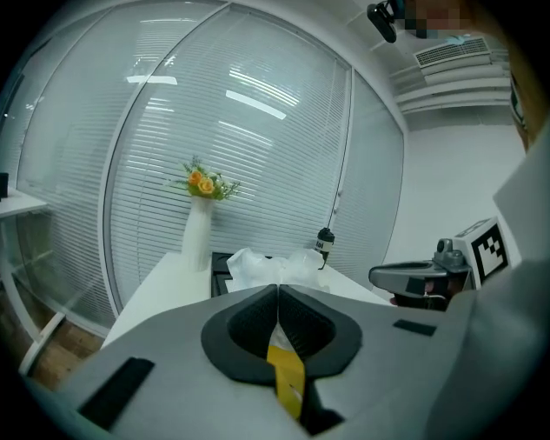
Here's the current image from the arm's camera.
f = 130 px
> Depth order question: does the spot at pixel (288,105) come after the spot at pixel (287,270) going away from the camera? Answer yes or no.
Yes.
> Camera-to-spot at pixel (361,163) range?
779 millimetres or so.
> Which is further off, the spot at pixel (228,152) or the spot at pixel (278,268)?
The more distant is the spot at pixel (228,152).
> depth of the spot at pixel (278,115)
About 511 millimetres.
